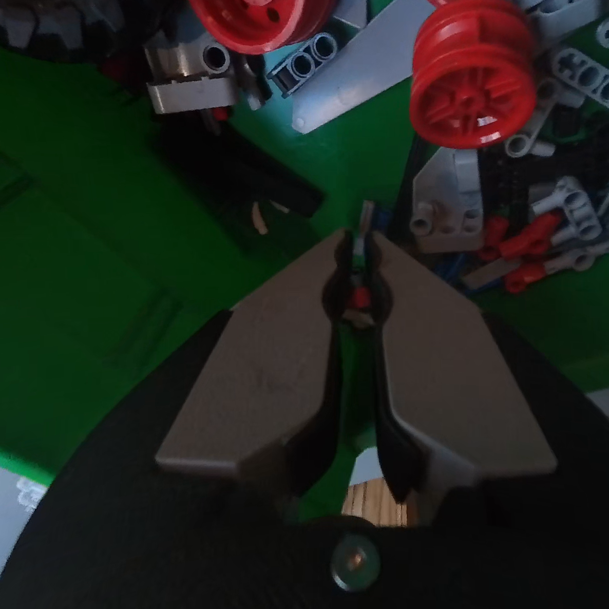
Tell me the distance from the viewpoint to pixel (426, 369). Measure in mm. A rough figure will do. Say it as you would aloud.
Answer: Eighty millimetres.
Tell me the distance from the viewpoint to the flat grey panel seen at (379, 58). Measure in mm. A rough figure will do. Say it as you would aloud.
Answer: One hundred eleven millimetres.
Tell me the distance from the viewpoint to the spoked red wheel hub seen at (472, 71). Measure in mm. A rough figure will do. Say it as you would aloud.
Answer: Ninety-two millimetres.
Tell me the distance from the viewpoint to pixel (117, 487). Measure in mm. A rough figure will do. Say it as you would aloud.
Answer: Sixty-eight millimetres.
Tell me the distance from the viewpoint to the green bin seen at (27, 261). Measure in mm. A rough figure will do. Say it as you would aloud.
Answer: One hundred one millimetres.
